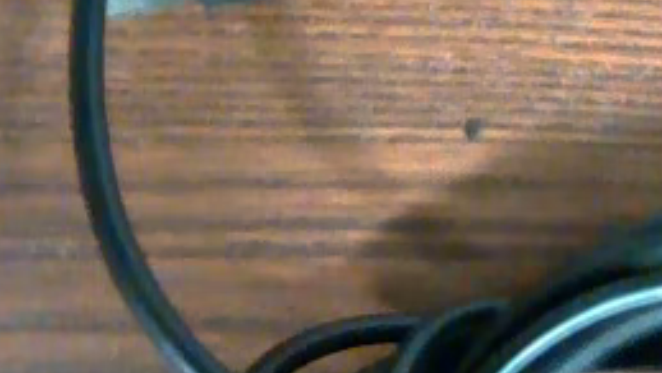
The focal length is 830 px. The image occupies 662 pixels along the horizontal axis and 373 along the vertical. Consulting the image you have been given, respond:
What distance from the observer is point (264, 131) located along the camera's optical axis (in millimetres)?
110

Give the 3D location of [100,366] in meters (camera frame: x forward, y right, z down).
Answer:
(0.105, -0.028, 0.022)

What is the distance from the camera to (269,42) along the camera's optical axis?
112mm

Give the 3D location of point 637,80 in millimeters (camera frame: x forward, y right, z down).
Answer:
(110, 42, -15)

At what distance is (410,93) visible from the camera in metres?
0.110

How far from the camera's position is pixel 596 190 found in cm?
10.8

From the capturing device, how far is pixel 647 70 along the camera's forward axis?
11.1 centimetres

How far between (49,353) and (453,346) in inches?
1.95

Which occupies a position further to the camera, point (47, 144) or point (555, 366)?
point (47, 144)

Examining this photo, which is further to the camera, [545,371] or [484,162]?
[484,162]

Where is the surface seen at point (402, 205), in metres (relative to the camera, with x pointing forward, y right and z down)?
(0.108, 0.009, 0.003)

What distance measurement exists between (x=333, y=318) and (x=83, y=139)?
3.8cm

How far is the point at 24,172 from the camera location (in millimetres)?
109

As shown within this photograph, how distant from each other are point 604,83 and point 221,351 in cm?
6.2

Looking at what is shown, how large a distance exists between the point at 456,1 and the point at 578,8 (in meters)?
0.017

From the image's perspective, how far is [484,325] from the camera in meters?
0.098

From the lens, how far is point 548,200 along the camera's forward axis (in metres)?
0.108

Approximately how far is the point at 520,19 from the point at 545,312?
43 millimetres

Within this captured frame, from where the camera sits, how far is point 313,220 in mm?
108

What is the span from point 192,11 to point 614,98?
5.7cm
